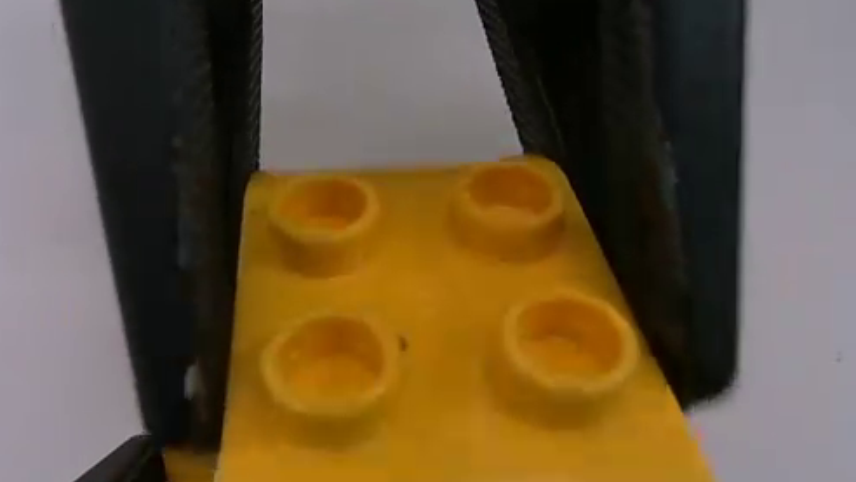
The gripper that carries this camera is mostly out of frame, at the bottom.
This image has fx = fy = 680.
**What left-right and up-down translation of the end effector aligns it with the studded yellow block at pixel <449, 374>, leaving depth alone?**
Right 0.2 inches, then up 1.6 inches

